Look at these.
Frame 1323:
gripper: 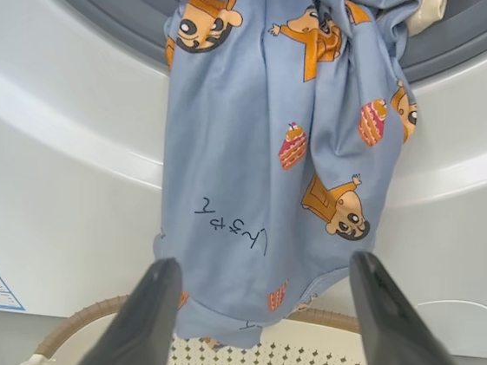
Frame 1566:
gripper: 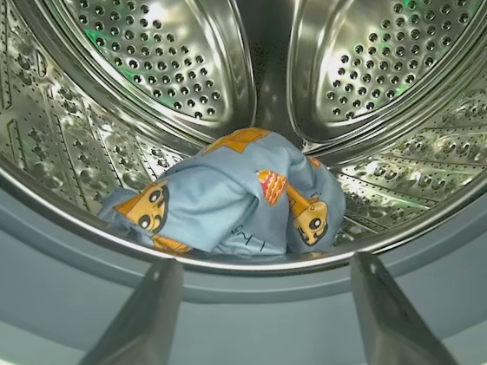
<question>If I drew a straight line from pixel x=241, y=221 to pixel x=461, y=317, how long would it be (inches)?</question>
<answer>~5.2 inches.</answer>
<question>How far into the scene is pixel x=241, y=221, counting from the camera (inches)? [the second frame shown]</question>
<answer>~10.1 inches.</answer>
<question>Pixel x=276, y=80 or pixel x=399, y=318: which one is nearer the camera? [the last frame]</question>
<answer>Pixel x=399, y=318.</answer>
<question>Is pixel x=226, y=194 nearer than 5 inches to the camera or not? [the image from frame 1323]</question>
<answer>No.</answer>
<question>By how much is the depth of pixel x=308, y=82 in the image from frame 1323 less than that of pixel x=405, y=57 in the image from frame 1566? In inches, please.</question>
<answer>8.6 inches.</answer>
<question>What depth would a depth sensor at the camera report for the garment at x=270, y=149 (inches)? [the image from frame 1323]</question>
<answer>~8.5 inches.</answer>
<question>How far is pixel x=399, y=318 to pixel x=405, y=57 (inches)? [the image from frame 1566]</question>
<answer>~15.8 inches.</answer>
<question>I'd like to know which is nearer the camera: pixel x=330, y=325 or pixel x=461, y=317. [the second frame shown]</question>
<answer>Pixel x=461, y=317.</answer>
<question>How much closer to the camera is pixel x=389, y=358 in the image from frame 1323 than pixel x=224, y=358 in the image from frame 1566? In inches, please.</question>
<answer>5.3 inches.</answer>
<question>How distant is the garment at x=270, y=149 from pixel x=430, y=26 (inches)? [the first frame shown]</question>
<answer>~4.0 inches.</answer>
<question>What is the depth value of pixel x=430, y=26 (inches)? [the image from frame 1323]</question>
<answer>~8.0 inches.</answer>
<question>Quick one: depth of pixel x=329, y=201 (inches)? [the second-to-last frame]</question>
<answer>~9.3 inches.</answer>
